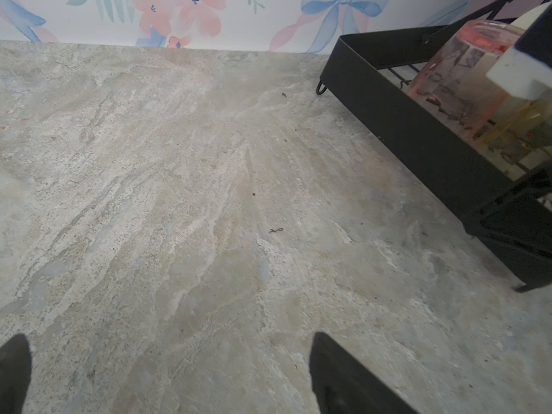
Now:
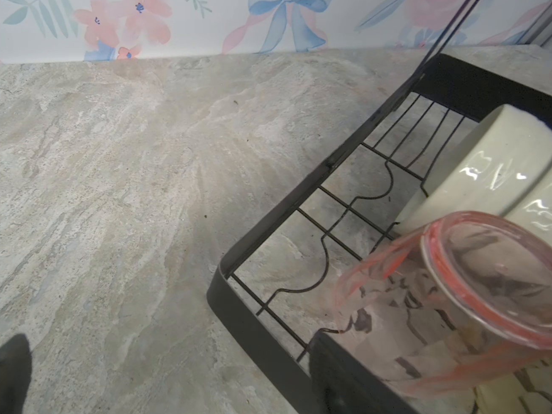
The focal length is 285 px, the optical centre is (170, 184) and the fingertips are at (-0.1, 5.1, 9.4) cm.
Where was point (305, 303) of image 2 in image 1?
[355, 285]
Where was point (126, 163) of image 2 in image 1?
[176, 139]
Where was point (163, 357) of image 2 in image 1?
[212, 315]
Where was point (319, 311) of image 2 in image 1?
[369, 293]
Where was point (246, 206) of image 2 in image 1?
[294, 190]
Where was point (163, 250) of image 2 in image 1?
[212, 220]
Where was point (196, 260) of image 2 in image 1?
[244, 232]
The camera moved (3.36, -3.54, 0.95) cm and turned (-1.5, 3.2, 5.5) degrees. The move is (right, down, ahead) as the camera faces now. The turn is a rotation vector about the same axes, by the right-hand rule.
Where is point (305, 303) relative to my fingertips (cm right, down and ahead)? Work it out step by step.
Match in image 1: (355, 285)
Lens distortion: small
Corrected for the turn = (355, 285) rotated by (1.5, -3.2, -5.5) degrees = (340, 257)
Parallax in y = 257 - 303 = -46 px
Pixels from centre = 257 - 184 = 73 px
Depth = (focal length × move down - pixels from centre × move ahead) / parallax = (285 × (-3.54) - 73 × 0.95) / (-46) = (-1008.9 - 69.35) / (-46) = -1078.25 / (-46) = 23.4 cm
Right of the camera ≈ 11.2 cm
Down from the camera ≈ 9.2 cm
From the fingertips = (right, down, depth) - fingertips = (11.2, 9.2, 23.4) - (-0.1, 5.1, 9.4) = (11.3, 4.1, 14.0) cm
Is that point where the fingertips would close? no
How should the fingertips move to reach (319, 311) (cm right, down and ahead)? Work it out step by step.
Match in image 1: (369, 293)
Lens distortion: small
Corrected for the turn = (369, 293) rotated by (1.5, -3.2, -5.5) degrees = (353, 263)
Parallax in y = 263 - 311 = -48 px
Pixels from centre = 263 - 184 = 79 px
Depth = (focal length × move down - pixels from centre × move ahead) / parallax = (285 × (-3.54) - 79 × 0.95) / (-48) = (-1008.9 - 75.05) / (-48) = -1083.95 / (-48) = 22.6 cm
Right of the camera ≈ 11.9 cm
Down from the camera ≈ 9.3 cm
From the fingertips = (right, down, depth) - fingertips = (11.9, 9.3, 22.6) - (-0.1, 5.1, 9.4) = (12.0, 4.2, 13.2) cm
Is that point where the fingertips would close? no
